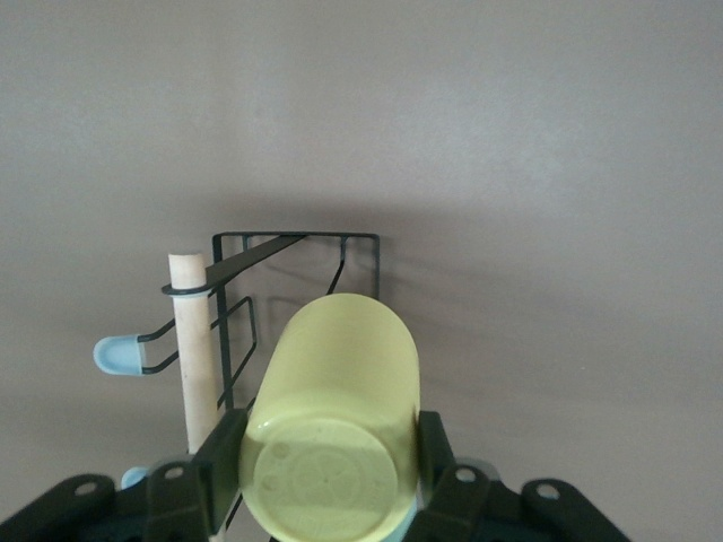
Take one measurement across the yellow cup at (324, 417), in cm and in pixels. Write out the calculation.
Physical size ~ 5.3 cm
Opposite edges: (250, 417), (417, 417)
Size in pixels = 417 - 250 = 167 px
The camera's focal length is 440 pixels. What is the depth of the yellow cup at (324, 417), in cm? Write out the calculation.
Distance = focal length * physical size / size in pixels = 440 * 5.3 / 167 = 14.0 cm
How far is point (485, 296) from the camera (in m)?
0.337
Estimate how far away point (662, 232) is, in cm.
31.2
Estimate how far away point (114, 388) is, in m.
0.390
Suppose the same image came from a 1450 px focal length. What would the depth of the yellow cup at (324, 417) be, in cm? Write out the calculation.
Distance = focal length * physical size / size in pixels = 1450 * 5.3 / 167 = 46.0 cm
